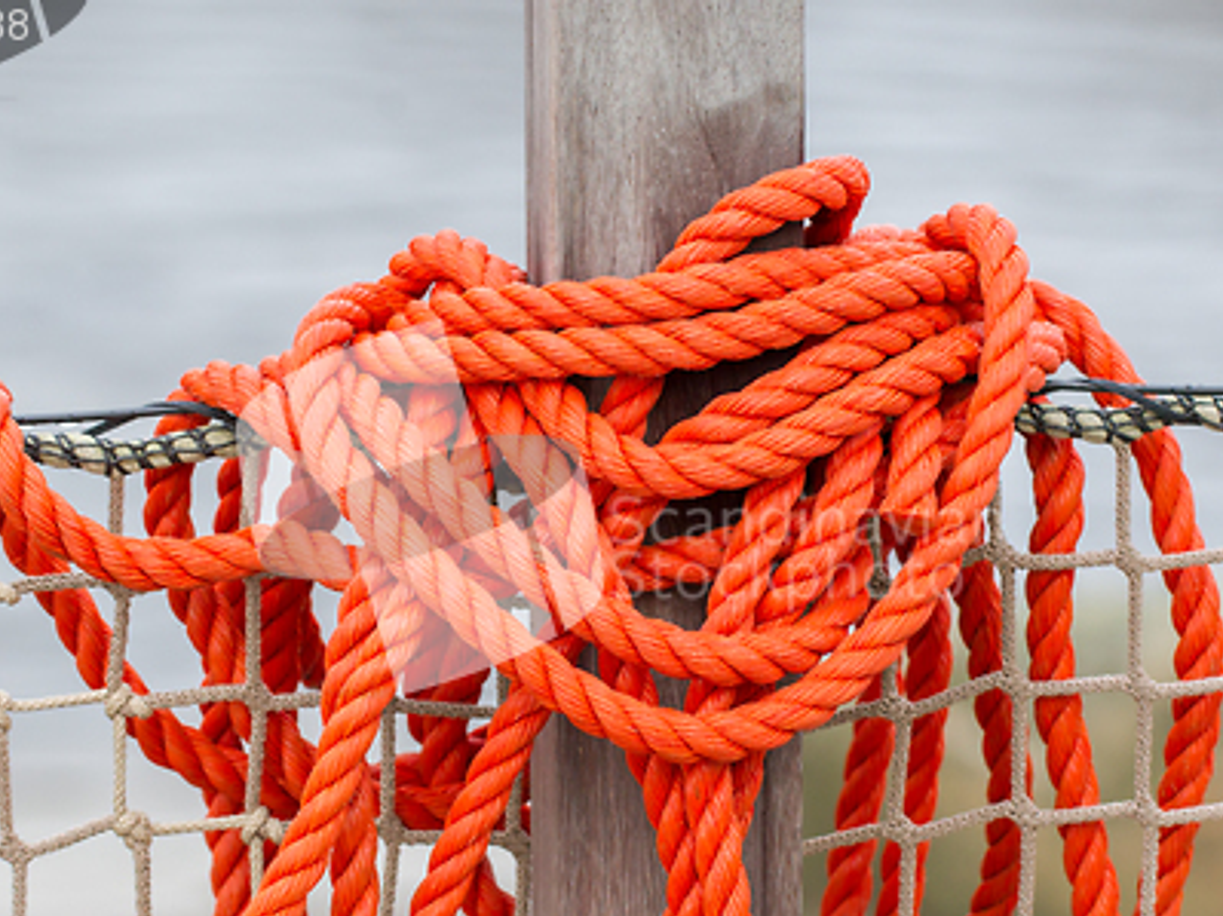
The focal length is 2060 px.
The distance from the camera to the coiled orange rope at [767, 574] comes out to 78.2 centimetres.
